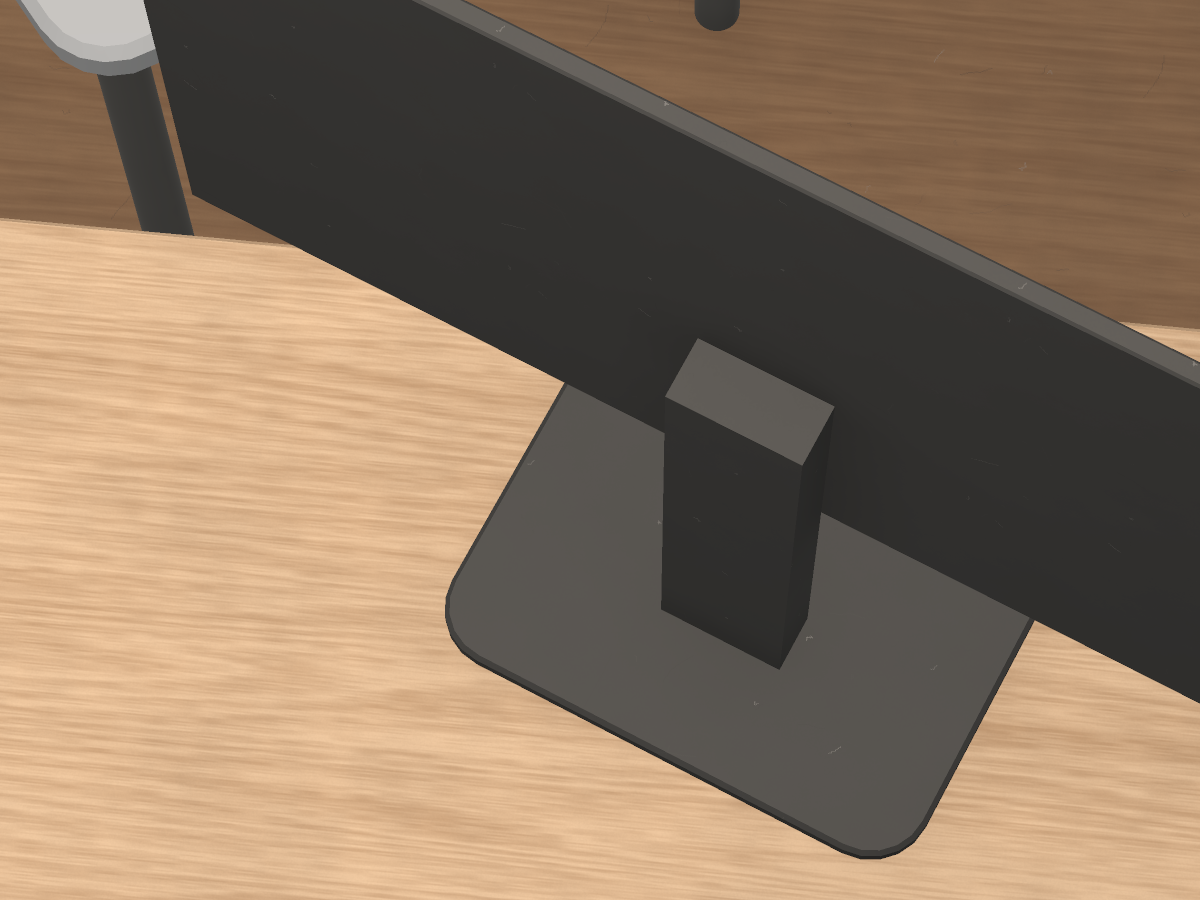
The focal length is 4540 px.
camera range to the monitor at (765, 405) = 5ft
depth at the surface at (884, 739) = 6ft
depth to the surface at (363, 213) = 6ft
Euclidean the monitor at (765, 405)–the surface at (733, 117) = 4ft
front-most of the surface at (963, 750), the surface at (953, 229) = the surface at (963, 750)
